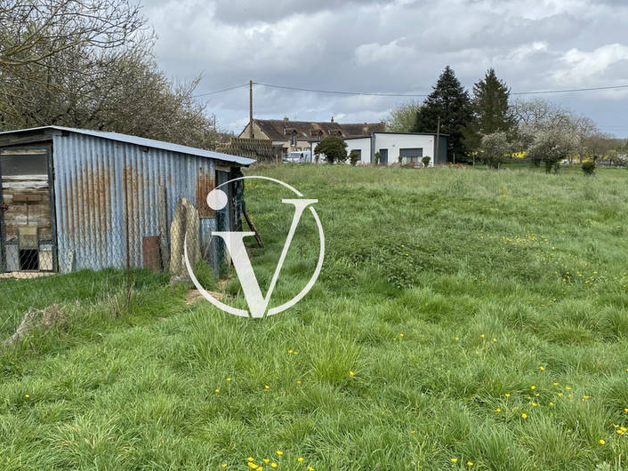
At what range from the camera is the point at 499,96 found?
47398 millimetres

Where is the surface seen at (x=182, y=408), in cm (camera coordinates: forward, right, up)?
(372, -105, -138)

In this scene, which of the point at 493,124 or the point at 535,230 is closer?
the point at 535,230

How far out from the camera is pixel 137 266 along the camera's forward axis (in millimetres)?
9095

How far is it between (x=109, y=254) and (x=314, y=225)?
5.37 m

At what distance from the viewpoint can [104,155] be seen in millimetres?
9291

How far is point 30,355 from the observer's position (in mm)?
4627

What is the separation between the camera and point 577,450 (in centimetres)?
341

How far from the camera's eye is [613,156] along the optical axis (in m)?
50.4

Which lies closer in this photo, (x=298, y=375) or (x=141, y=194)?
(x=298, y=375)

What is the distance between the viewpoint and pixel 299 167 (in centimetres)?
2893

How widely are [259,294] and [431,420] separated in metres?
3.73

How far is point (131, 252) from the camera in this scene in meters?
9.29

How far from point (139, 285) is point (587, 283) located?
23.5ft

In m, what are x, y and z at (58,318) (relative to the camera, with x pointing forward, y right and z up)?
(5.25, -2.95, -0.96)

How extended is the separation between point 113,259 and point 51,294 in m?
2.56

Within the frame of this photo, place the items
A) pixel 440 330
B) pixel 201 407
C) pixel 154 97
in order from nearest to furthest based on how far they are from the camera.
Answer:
1. pixel 201 407
2. pixel 440 330
3. pixel 154 97

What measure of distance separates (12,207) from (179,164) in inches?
146

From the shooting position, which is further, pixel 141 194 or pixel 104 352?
pixel 141 194

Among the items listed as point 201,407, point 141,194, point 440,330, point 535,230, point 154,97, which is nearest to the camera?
point 201,407

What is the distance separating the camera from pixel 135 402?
147 inches

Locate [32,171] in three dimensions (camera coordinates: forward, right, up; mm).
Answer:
(9476, -5864, 1348)

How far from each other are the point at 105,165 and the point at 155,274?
2.62 m
